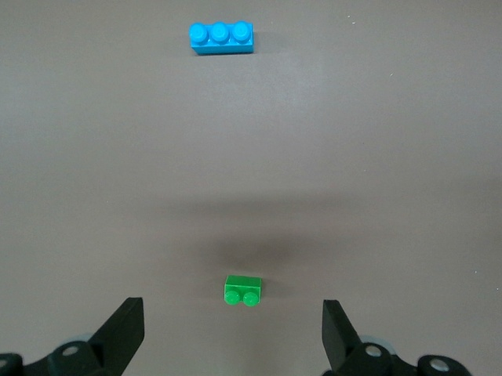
Operator: Is the measured width of the green two-stud brick @ (244, 291) below 46 mm?
Robot: No
Operator: How do I get the green two-stud brick @ (244, 291) to the location of the blue three-stud brick @ (223, 37)? Answer in camera directions: left/right, up/down, forward/back. Measure in mm.
Robot: left by 29, up by 397, back by 69
